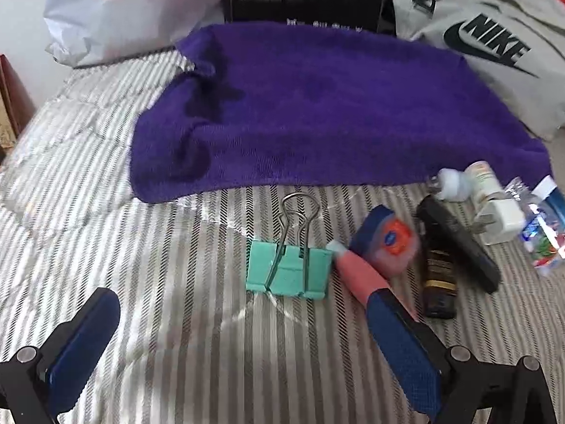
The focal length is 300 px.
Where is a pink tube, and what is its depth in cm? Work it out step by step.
Position in the image: (355, 274)
Edge pixels: (342, 282), (365, 259)
Size in the image = sqrt((365 - 342)^2 + (282 - 259)^2) = 33 px
Physical size ≈ 1.7 cm
Distance = focal length * physical size / size in the image = 300 * 1.7 / 33 = 15.5 cm
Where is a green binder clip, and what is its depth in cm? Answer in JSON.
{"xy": [290, 269], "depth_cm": 14.4}
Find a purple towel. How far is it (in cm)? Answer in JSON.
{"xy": [326, 111], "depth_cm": 23.5}
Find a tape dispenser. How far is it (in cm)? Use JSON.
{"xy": [386, 239], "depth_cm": 14.5}
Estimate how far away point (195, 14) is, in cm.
30.1
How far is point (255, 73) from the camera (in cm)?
27.4
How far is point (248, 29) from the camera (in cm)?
29.2
